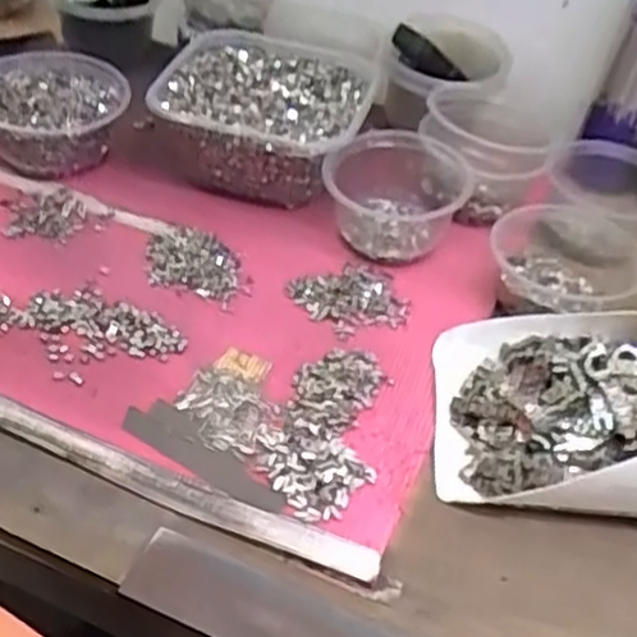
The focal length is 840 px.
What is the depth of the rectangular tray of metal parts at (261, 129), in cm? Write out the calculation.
Endpoints: (148, 89), (356, 135)
Actual span: about 19.0 cm
Span in the image = sqrt((356 - 148)^2 + (135 - 89)^2) = 213 px
Distance from the camera = focal length * actual span / span in the image = 840 * 19.0 / 213 = 74.9 cm
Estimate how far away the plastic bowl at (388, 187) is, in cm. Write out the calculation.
Endpoints: (324, 185), (474, 185)
Actual span: about 12.2 cm
Span in the image = 474 - 324 = 150 px
Distance from the camera = focal length * actual span / span in the image = 840 * 12.2 / 150 = 68.3 cm
